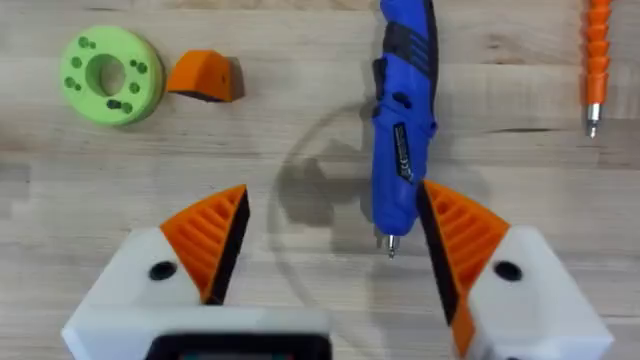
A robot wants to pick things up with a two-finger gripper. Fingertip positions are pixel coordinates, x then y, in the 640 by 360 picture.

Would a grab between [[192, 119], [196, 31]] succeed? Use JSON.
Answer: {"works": true}

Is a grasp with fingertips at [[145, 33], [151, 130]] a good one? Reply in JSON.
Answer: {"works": false, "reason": "misses"}

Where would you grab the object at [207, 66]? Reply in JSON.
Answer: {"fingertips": [[191, 40], [203, 111]]}

